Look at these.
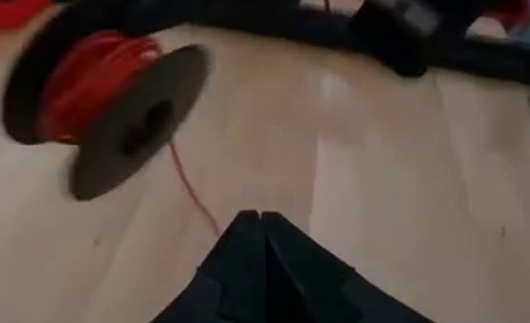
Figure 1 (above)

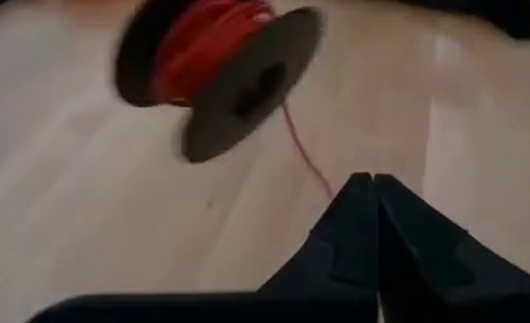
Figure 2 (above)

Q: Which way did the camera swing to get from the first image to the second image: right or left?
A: Left.
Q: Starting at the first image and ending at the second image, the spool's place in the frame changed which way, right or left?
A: Right.
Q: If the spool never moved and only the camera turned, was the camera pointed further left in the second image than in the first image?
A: Yes.
